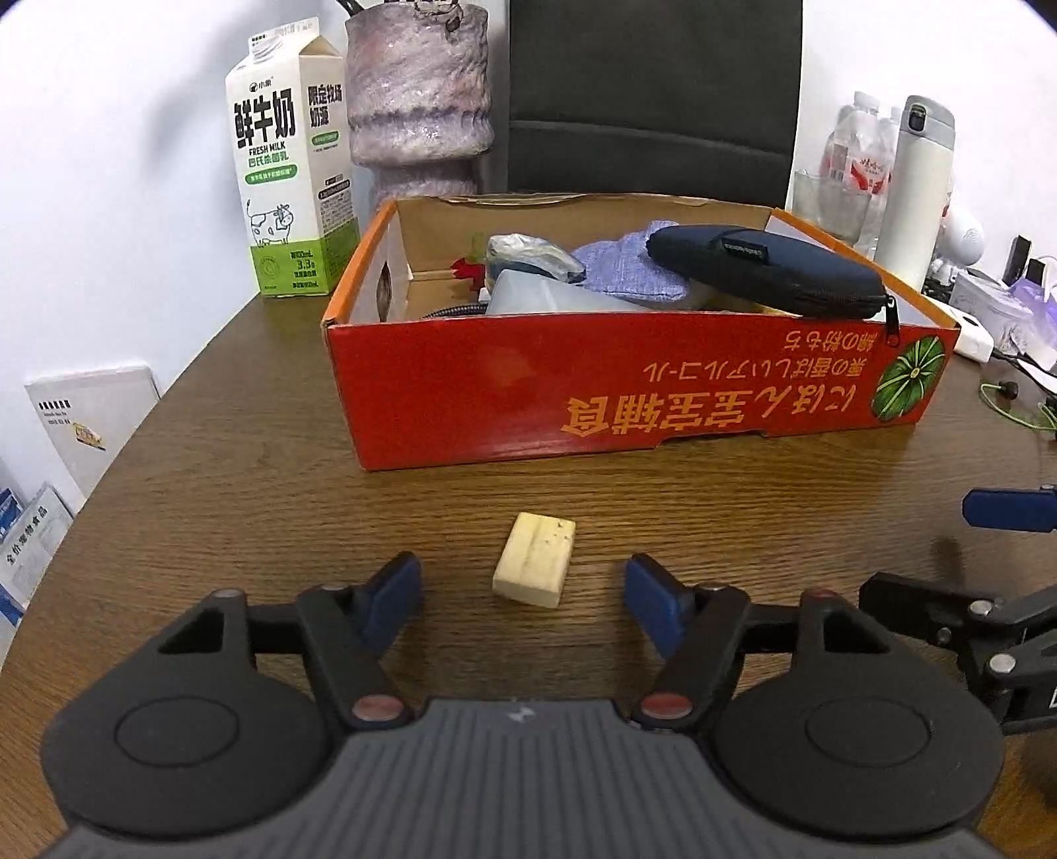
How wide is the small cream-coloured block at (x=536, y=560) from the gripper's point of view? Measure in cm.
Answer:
2.3 centimeters
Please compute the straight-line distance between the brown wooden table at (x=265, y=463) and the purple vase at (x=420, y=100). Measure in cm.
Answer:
30.1 centimeters
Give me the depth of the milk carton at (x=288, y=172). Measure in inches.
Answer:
11.7 inches
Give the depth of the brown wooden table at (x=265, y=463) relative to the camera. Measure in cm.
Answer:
21.3 centimeters
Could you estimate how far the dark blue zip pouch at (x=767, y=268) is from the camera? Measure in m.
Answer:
0.179 meters
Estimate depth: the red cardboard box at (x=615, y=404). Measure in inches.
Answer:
7.7 inches
